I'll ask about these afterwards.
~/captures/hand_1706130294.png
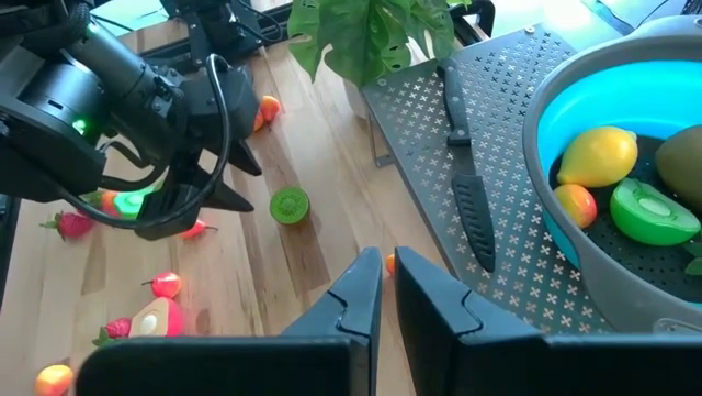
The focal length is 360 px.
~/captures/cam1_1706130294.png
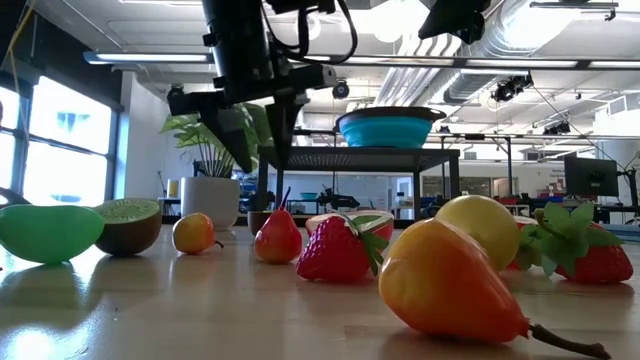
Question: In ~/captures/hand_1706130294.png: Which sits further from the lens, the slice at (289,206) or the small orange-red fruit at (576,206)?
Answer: slice

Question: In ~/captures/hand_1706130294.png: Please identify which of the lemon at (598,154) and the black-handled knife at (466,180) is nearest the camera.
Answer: lemon

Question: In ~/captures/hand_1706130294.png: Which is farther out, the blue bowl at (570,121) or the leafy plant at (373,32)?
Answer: leafy plant

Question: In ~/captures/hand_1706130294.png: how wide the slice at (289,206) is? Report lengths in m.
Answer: 0.050

